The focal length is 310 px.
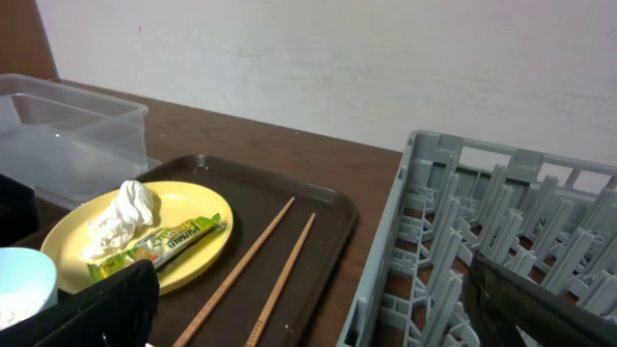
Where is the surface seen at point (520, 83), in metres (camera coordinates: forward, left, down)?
(0.476, -0.329, -0.137)

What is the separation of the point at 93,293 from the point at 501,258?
349mm

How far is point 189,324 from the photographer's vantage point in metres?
0.260

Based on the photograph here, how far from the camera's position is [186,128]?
634 millimetres

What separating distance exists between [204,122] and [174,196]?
292 mm

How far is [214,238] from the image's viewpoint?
0.344 metres

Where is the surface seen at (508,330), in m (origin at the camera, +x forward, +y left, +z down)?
(0.076, -0.050, 0.039)

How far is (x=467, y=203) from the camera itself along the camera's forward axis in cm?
43.5

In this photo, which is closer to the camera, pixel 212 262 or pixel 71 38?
pixel 212 262

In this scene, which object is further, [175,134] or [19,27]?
[19,27]

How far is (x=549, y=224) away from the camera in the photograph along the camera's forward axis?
1.098ft

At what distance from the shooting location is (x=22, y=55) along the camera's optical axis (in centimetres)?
80.5

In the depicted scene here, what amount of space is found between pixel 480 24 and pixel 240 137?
444mm

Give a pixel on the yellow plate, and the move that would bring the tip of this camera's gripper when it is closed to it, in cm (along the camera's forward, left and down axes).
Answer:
(193, 200), offset (31.1, 14.6, 0.2)

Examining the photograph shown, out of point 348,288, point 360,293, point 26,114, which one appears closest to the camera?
point 360,293

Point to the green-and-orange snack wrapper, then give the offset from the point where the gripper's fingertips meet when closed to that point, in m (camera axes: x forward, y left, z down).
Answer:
(165, 239), offset (0.234, 0.148, 0.036)

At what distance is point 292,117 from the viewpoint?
654 millimetres

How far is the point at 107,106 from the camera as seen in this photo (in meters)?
0.465

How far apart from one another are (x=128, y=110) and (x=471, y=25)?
52.4 centimetres
